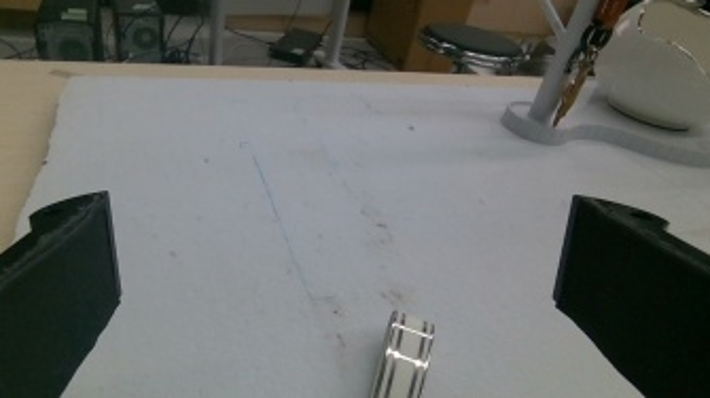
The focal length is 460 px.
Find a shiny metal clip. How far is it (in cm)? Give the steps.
Location: (399, 371)
Opposite edges: (378, 374), (421, 384)
Size in pixels = sqrt((421 - 378)**2 + (384 - 374)**2) = 44 px
Actual size ~ 1.6 cm
Distance from the camera = focal length * actual size / size in pixels = 460 * 1.6 / 44 = 16.7 cm
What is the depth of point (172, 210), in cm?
25.8
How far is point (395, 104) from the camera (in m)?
0.425
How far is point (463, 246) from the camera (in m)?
0.266
